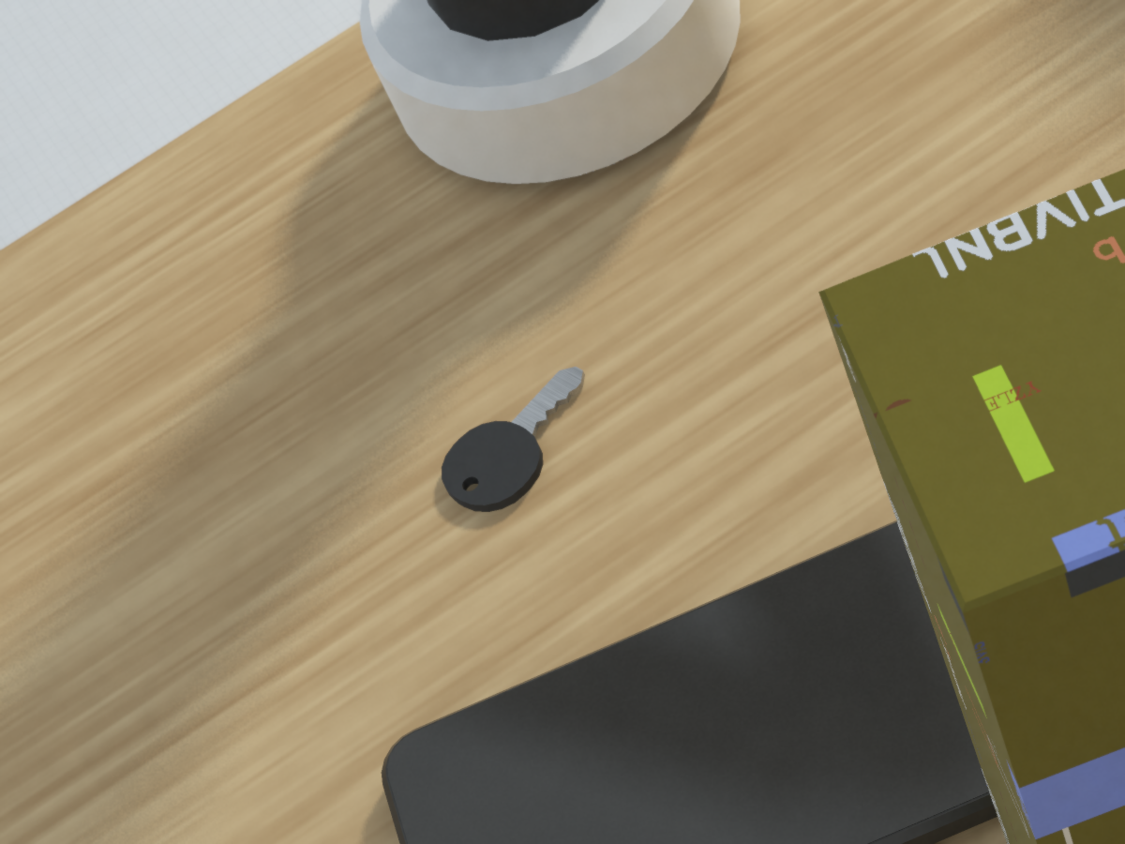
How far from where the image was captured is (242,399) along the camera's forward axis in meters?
0.634

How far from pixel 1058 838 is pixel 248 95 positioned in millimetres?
390

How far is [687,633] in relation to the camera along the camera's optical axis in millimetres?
543

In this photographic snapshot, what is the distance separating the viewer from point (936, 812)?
50.1 cm

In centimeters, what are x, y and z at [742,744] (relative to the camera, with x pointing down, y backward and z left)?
(6.6, -52.3, -3.7)

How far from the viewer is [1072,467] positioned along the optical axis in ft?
1.110

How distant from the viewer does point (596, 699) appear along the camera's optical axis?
0.540m

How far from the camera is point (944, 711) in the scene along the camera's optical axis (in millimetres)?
514

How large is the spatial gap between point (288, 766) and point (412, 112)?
174mm

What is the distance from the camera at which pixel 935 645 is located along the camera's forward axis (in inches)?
20.61

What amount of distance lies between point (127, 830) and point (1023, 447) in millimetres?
287

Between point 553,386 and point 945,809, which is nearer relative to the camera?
point 945,809

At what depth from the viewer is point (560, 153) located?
634 mm

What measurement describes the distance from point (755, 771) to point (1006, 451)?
0.189m

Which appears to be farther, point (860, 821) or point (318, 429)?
point (318, 429)

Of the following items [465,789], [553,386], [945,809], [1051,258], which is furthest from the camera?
[553,386]

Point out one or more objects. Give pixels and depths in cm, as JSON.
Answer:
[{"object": "key", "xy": [505, 450], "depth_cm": 59.5}]

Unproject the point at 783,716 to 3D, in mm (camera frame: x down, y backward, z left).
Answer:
(60, -524, -45)
